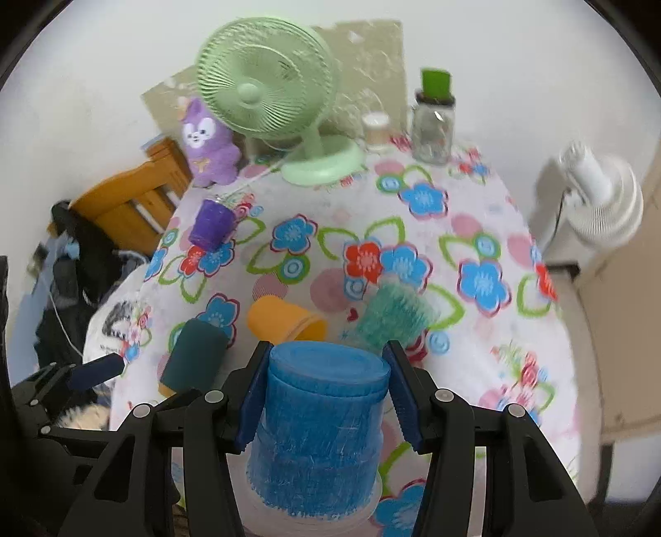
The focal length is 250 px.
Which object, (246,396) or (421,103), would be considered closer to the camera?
(246,396)

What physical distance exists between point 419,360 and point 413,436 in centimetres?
21.4

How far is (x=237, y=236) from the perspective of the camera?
41.8 centimetres

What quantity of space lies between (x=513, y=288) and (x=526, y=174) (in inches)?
20.95

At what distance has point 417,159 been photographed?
43.7 centimetres

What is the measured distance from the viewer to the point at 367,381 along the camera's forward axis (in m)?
0.087

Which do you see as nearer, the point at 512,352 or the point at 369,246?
the point at 512,352

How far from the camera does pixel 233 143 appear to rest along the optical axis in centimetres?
48.4

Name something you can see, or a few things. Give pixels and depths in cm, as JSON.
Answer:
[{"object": "blue cup", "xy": [322, 421], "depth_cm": 8.0}]

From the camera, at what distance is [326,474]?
76 millimetres

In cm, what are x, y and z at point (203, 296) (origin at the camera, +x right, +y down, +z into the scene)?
(-19.5, 2.2, 36.4)

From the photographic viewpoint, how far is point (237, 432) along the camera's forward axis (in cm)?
6.3

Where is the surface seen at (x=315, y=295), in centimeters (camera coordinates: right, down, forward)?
(-1.7, 1.7, 33.0)

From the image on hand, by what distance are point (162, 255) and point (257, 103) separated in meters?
0.349

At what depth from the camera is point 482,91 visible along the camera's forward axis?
0.368 meters

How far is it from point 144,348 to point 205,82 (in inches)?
16.86

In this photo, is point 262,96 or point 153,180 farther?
point 153,180

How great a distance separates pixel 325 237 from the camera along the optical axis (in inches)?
14.83
